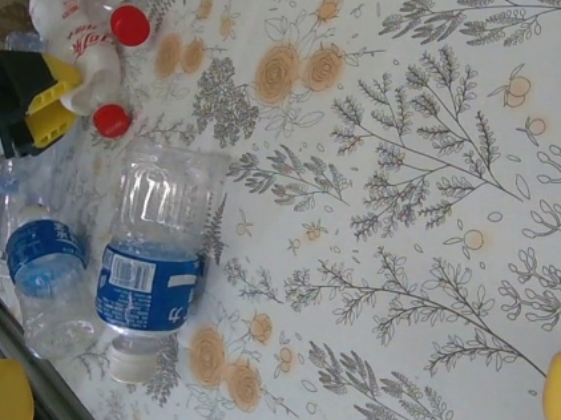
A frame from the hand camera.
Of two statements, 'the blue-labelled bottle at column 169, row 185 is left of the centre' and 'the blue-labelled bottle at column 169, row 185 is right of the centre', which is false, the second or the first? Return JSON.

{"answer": "the second"}

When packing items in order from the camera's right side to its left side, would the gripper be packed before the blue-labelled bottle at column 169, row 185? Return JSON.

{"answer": "yes"}

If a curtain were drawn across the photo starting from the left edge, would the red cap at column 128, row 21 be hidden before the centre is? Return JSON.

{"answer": "yes"}

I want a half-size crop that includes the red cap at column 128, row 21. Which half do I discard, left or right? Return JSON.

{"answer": "right"}

